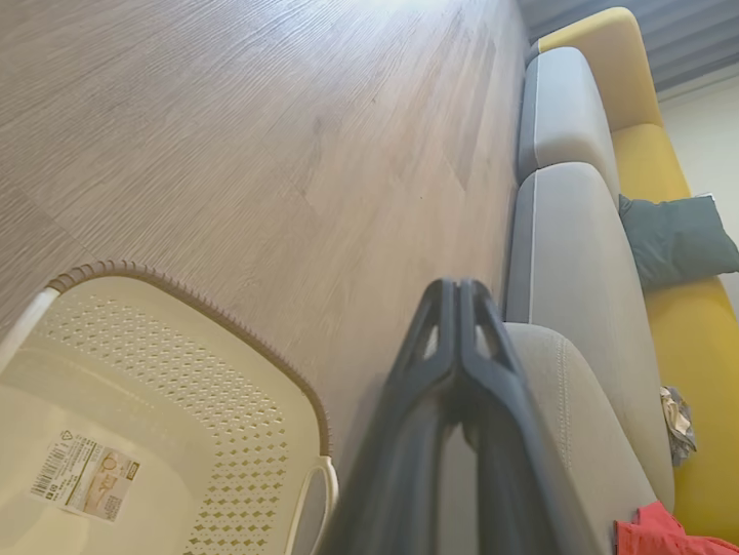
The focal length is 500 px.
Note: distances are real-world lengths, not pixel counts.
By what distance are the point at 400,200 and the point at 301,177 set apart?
12.09 inches

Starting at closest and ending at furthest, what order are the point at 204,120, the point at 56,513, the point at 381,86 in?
the point at 56,513, the point at 204,120, the point at 381,86

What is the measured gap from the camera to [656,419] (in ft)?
3.86

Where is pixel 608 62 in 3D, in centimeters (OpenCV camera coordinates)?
(132.7, -121.5, 256.4)

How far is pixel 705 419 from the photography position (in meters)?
1.39

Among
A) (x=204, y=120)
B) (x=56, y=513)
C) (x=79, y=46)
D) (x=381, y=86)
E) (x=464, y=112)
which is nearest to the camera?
(x=56, y=513)

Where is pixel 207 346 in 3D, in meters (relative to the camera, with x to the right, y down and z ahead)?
(-0.140, 0.060, 0.487)

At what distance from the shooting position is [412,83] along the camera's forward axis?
128.4 cm

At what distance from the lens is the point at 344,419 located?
0.80 m

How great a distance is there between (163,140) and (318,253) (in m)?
0.28

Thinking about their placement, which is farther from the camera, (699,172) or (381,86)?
(699,172)

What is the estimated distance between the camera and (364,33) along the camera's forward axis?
1.12 meters

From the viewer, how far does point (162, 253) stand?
23.83 inches

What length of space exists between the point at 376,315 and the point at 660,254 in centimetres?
139.5

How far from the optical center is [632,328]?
1279mm

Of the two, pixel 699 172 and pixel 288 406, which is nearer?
pixel 288 406

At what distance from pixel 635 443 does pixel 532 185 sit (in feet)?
3.19

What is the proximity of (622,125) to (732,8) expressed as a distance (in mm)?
1289

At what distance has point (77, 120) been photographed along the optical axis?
0.56 meters

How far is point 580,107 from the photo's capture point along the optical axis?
197.0 centimetres

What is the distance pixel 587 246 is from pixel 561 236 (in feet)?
0.34

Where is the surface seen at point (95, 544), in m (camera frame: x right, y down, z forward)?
(-0.227, 0.223, 0.485)

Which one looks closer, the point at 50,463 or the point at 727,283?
the point at 50,463
